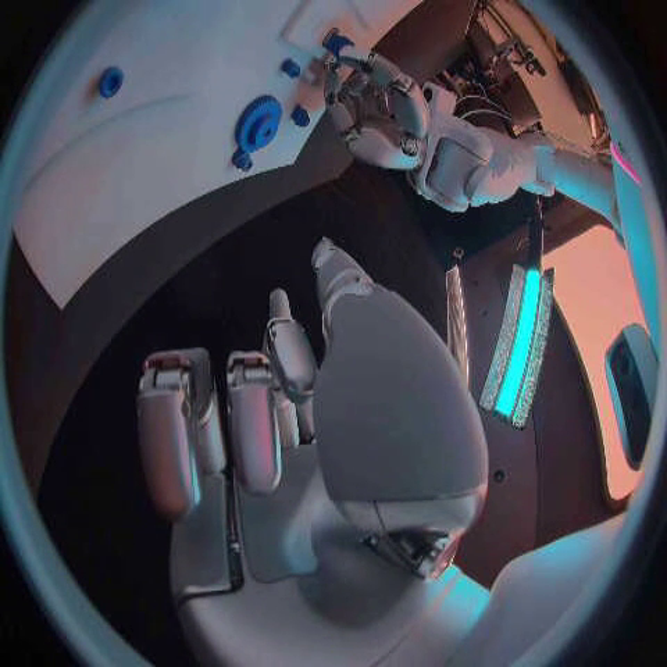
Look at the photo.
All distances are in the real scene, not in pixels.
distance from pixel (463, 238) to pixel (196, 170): 125.3 inches
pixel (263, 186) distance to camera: 12.3 inches
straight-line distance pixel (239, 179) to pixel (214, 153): 3.7 inches
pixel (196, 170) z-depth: 5.6 inches
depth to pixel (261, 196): 13.5 inches
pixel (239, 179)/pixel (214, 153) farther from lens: pixel (239, 179)
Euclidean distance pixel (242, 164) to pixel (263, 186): 5.9 inches
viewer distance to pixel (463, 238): 88.7 inches
